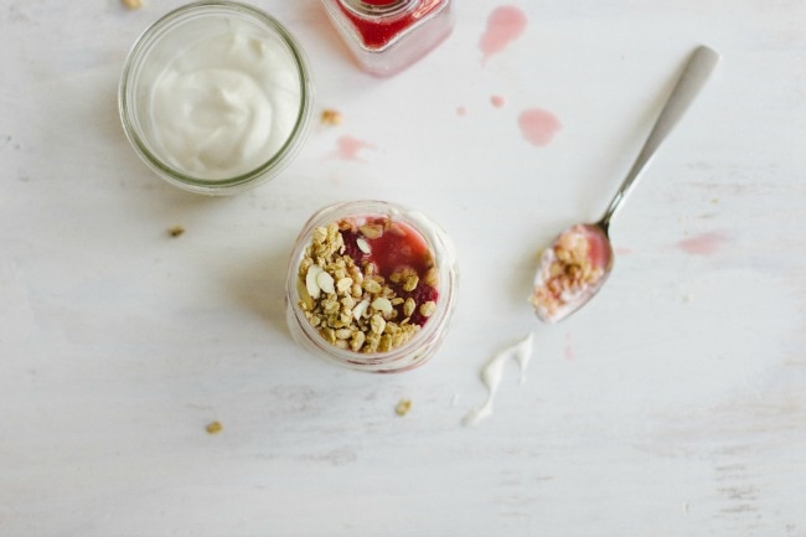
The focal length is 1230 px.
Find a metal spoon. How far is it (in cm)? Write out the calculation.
Location: (593, 239)
Edge pixels: (541, 319), (709, 48)
Span in pixels = √((709 − 541)² + (319 − 48)²) = 319 px
Actual span ≈ 15.7 cm
Distance from the camera = focal length × actual span / span in pixels = 1230 × 15.7 / 319 = 60.5 cm
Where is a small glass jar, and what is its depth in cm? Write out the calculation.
Location: (361, 295)
Edge pixels: (294, 246), (447, 325)
Span in pixels = √((447 − 294)² + (325 − 246)²) = 172 px
Actual span ≈ 8.0 cm
Distance from the camera = focal length × actual span / span in pixels = 1230 × 8.0 / 172 = 57.2 cm
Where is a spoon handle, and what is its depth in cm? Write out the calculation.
Location: (666, 120)
Edge pixels: (602, 227), (711, 48)
Span in pixels = √((711 − 602)² + (227 − 48)²) = 210 px
Actual span ≈ 10.3 cm
Distance from the camera = focal length × actual span / span in pixels = 1230 × 10.3 / 210 = 60.3 cm
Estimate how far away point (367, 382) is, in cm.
61.4
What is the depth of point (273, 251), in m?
0.613
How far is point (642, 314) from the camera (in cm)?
61.6
